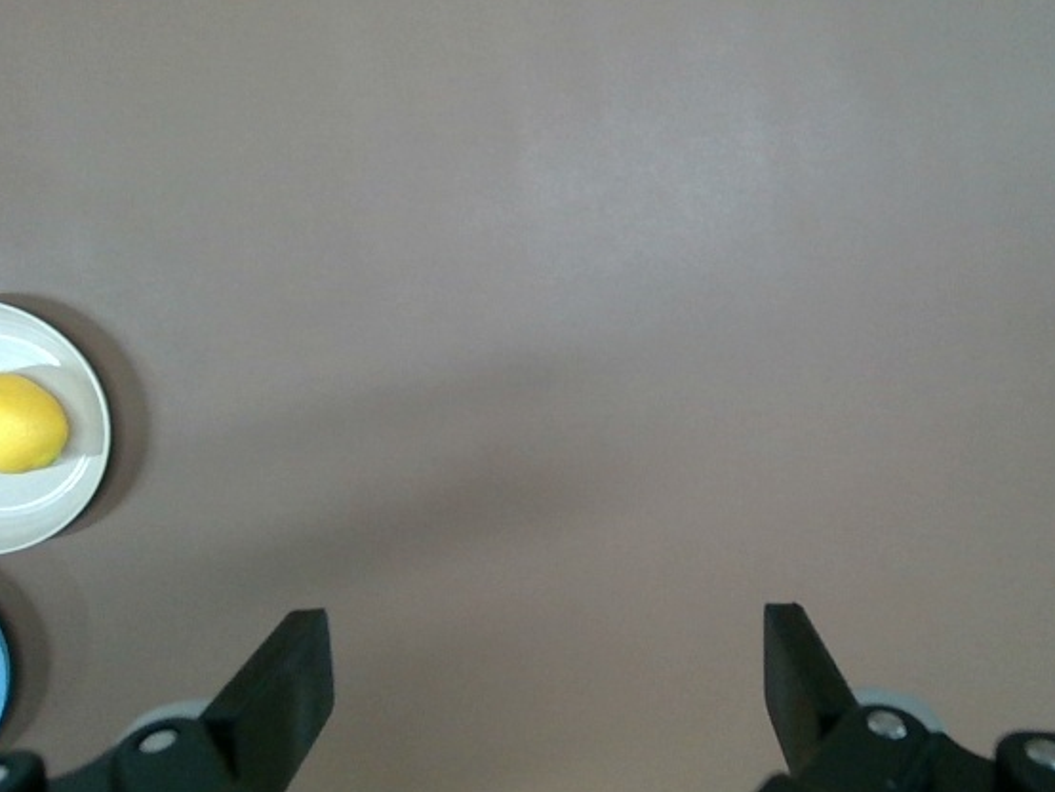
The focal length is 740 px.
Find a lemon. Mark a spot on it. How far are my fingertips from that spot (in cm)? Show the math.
Where the fingertips would meet: pixel (550, 616), depth ≈ 16.4 cm
Lemon: pixel (25, 419), depth ≈ 53.4 cm
Ahead = object depth - fingertip depth = 53.4 - 16.4 = 37.0 cm
Right of the fingertips ≈ -40.9 cm
Down from the fingertips ≈ -0.7 cm
Straight-line distance = sqrt(ahead^2 + right^2 + down^2) = sqrt(37.0^2 + (-40.9)^2 + (-0.7)^2) = 55.2 cm
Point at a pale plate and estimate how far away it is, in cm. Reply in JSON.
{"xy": [29, 507], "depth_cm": 57.4}
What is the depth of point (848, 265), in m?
0.602
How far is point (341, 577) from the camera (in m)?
0.604
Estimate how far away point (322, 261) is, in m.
0.581
